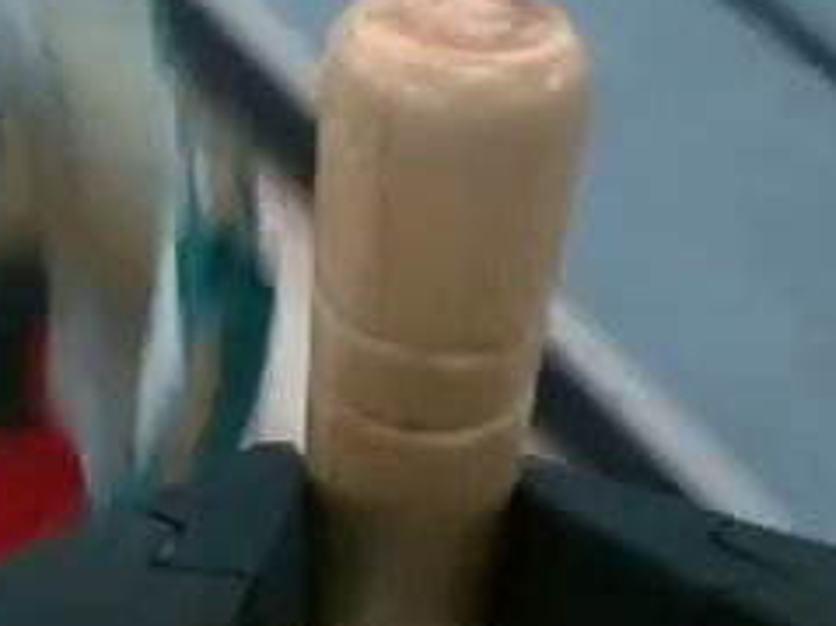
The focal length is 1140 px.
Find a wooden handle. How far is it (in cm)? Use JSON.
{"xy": [452, 75], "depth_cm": 7.5}
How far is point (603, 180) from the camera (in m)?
1.596
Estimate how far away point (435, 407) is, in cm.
8.6
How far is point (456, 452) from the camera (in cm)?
8.8
